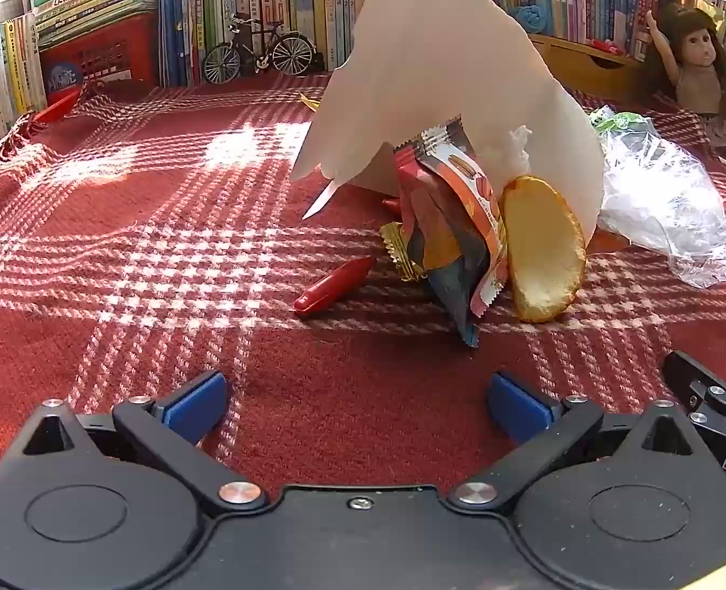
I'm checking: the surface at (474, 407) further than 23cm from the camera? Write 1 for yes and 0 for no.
0

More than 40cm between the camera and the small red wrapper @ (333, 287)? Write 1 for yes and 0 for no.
0

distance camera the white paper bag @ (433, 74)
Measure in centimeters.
16.6cm

